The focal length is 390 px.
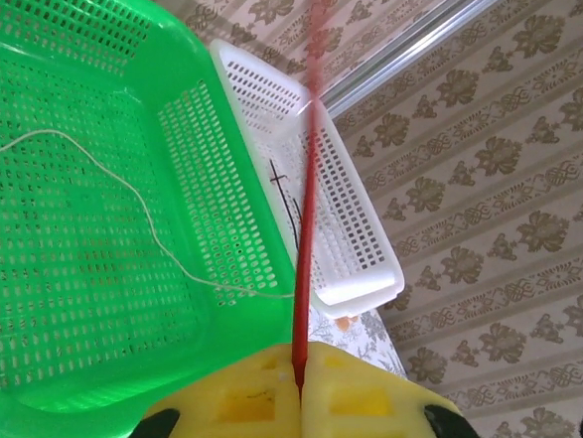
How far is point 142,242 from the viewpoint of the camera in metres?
0.365

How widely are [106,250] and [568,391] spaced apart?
67.5 centimetres

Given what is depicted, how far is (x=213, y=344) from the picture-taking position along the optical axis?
1.169 ft

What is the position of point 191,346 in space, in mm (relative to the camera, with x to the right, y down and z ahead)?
(-91, 116, 352)

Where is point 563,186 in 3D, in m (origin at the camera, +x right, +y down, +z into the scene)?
(0.420, -0.051, 0.588)

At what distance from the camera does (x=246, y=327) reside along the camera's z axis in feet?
1.174

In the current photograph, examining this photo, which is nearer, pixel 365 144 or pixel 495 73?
pixel 495 73

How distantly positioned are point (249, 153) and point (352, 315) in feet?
0.648

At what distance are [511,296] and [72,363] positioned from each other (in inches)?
24.60

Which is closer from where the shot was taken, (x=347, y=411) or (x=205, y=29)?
(x=347, y=411)

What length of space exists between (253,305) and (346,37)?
1.618 feet

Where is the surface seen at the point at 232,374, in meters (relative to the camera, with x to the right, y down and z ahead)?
(-0.012, 0.031, 0.076)

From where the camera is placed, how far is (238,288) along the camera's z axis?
36.5cm

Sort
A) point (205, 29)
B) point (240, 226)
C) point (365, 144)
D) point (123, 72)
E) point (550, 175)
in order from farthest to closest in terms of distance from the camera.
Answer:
point (365, 144)
point (550, 175)
point (205, 29)
point (123, 72)
point (240, 226)

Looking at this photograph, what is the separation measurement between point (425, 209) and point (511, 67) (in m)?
0.270

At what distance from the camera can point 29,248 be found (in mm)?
284

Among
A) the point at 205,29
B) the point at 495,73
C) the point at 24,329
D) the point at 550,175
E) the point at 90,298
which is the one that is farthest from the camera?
the point at 495,73

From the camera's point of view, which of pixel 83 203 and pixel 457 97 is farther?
pixel 457 97

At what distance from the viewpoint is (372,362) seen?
594mm

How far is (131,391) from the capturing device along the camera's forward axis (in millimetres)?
241

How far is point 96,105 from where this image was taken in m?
0.400

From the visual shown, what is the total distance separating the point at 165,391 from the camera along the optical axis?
222 mm

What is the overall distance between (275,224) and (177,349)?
142 millimetres
